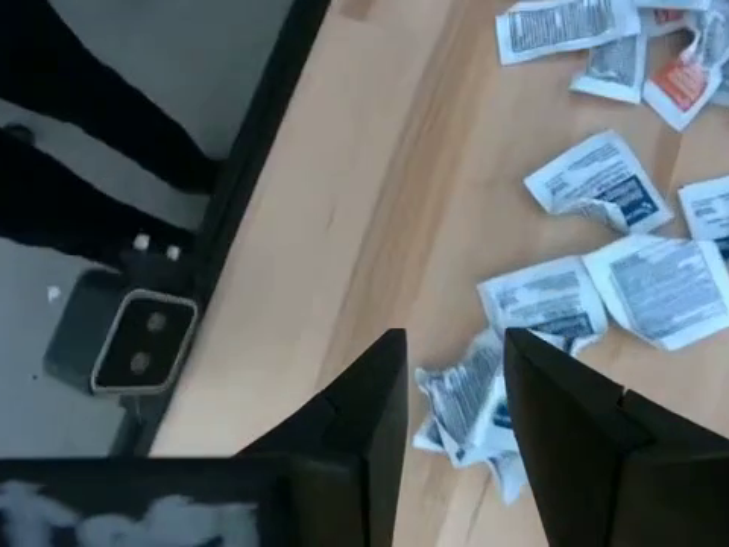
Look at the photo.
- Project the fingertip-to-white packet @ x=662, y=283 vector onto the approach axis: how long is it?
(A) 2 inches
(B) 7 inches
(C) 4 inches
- C
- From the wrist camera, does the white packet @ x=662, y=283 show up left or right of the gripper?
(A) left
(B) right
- B
